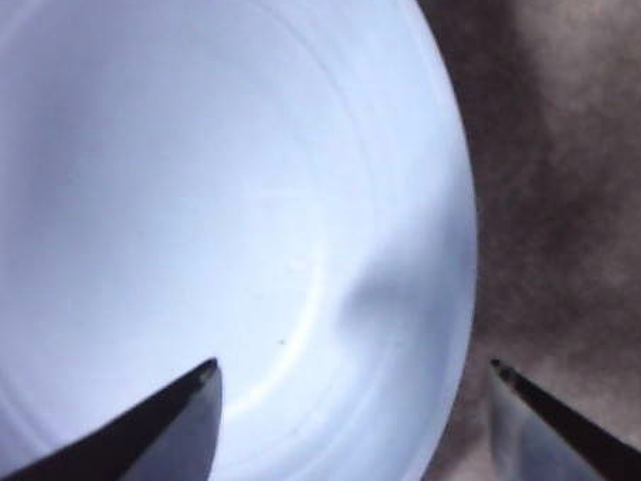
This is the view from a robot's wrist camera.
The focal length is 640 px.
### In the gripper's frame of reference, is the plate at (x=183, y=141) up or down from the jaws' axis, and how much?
up: 0.038 m

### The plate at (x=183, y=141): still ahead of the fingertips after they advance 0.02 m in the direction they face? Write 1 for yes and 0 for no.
1

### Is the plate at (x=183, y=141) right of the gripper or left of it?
left

